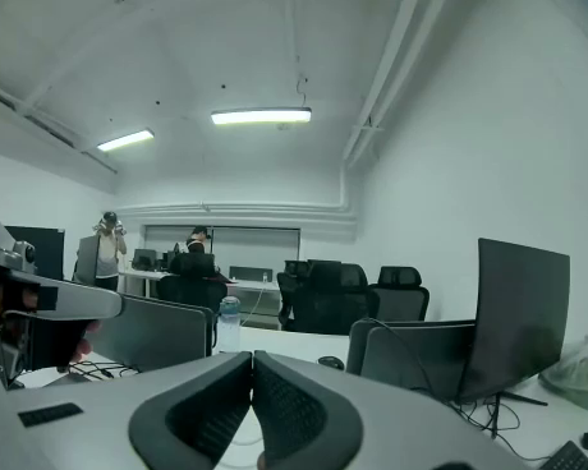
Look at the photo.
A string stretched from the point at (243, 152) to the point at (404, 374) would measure 13.0 feet.
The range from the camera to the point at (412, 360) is 1.3 feet.
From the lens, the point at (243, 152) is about 11.8 feet away.
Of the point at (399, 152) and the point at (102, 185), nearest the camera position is the point at (399, 152).
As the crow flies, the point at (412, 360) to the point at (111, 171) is 19.5 feet.
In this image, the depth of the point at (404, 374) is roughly 1.3 feet.
